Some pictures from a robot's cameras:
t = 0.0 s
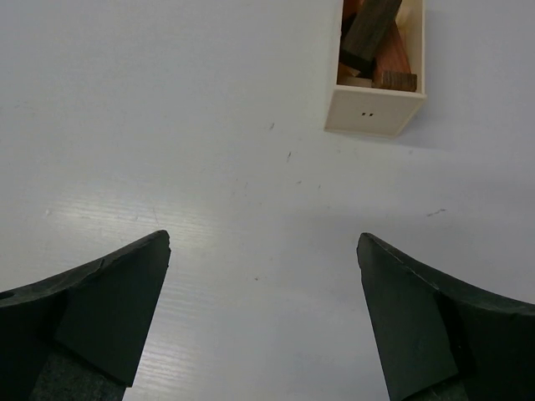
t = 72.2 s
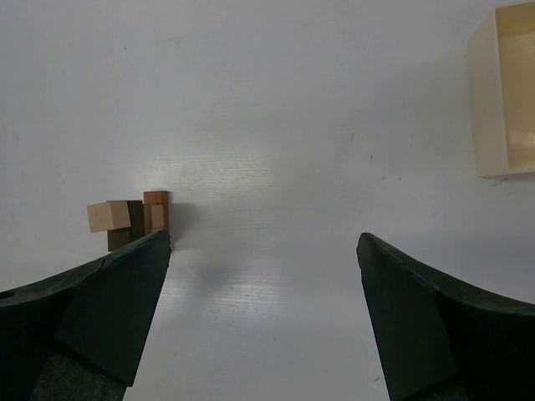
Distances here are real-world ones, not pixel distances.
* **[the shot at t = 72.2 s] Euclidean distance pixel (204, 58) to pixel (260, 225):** 0.244 meters.
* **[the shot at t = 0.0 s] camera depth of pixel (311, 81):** 0.348 meters.
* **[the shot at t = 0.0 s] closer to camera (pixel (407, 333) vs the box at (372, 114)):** Pixel (407, 333).
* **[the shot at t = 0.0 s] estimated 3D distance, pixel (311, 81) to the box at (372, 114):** 0.085 meters.
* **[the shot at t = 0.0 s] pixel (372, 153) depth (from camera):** 0.326 meters.
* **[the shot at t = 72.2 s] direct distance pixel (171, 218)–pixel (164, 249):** 0.329 meters.
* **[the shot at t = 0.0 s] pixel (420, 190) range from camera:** 0.316 meters.
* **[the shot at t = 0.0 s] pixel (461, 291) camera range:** 0.082 meters.
